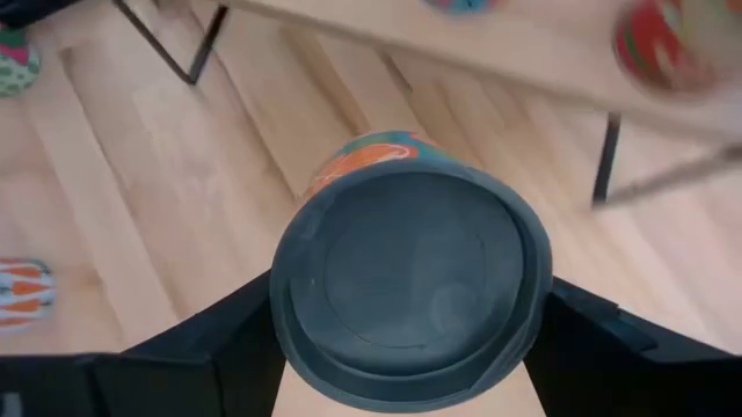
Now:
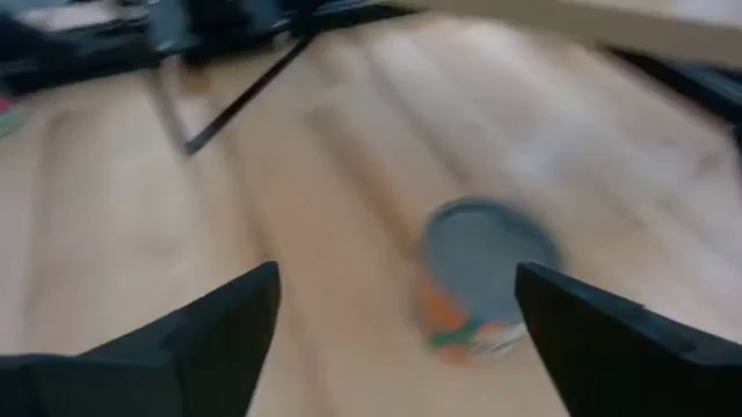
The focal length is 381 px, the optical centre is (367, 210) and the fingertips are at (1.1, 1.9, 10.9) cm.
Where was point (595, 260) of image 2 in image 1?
[487, 144]
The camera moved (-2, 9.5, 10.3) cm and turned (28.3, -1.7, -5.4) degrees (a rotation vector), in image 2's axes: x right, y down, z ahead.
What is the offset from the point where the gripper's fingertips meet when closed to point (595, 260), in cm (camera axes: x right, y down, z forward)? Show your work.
Match in image 1: (487, 144)
Lens distortion: small
Corrected for the turn = (487, 144) rotated by (-28.3, 1.7, 5.4) degrees = (502, 351)
Disparity in x = 502 − 595 = -93 px
Pixels from centre = 502 − 367 = 135 px
Depth = (focal length × move right − pixels from centre × move ahead) ÷ disparity = (381 × (-2) − 135 × 10.3) ÷ (-93) = (-762 − 1390.5) ÷ (-93) = -2152.5 ÷ (-93) = 23.1 cm
Right of the camera ≈ 14.0 cm
Down from the camera ≈ 3.0 cm
Offset = (right, down, depth) − fingertips = (14.0, 3.0, 23.1) − (1.1, 1.9, 10.9) = (12.9, 1.1, 12.2) cm
Between the fingers? no
